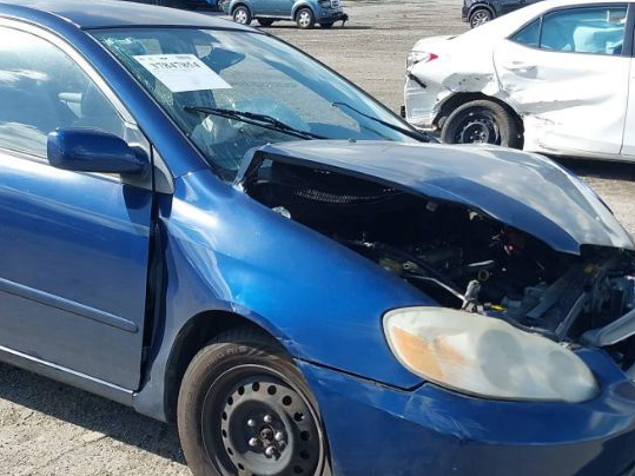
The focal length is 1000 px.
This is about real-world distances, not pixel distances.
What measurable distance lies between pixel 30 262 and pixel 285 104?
1.29 metres

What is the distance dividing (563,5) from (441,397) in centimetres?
698

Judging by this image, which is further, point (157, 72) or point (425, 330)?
point (157, 72)

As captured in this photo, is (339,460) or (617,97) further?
(617,97)

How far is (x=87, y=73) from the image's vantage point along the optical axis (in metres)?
3.71

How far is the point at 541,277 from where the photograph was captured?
3.63 m

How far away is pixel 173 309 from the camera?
3.35 meters

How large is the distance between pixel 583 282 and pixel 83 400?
84.7 inches

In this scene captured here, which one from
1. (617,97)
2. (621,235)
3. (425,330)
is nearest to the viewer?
(425,330)

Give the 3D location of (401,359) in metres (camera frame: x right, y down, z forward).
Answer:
(0.24, 0.35, 2.89)

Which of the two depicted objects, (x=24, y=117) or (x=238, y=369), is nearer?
(x=238, y=369)

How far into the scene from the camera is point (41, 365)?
3.78 meters

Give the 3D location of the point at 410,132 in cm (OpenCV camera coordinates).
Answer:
(42, -47, 461)

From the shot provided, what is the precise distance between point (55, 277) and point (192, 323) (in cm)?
62

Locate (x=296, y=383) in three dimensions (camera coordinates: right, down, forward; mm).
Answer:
(-66, 453, 3101)

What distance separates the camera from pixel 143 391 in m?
3.51

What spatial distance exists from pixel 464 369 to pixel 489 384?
0.08 meters

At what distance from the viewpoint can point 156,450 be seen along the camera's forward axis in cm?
387

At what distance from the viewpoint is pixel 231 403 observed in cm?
328

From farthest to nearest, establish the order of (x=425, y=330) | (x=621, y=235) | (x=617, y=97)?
(x=617, y=97)
(x=621, y=235)
(x=425, y=330)

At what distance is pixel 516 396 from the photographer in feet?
9.37

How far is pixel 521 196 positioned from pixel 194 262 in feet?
3.66

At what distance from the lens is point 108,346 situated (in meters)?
3.55
